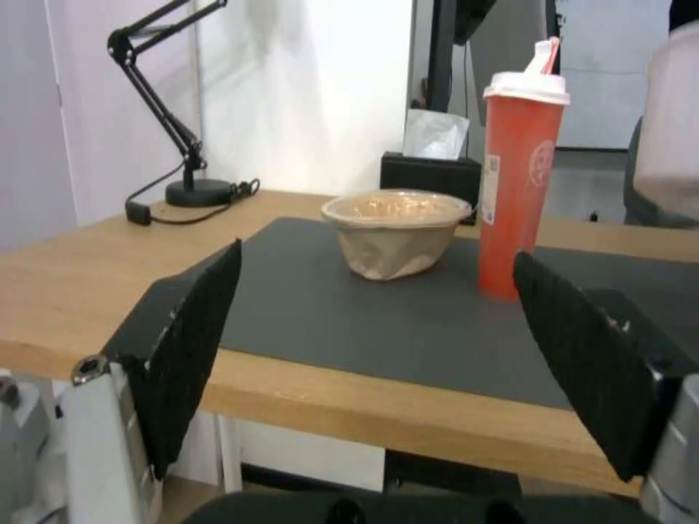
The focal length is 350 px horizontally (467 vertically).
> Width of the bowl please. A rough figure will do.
15 cm
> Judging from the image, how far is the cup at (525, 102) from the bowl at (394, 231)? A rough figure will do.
17 cm
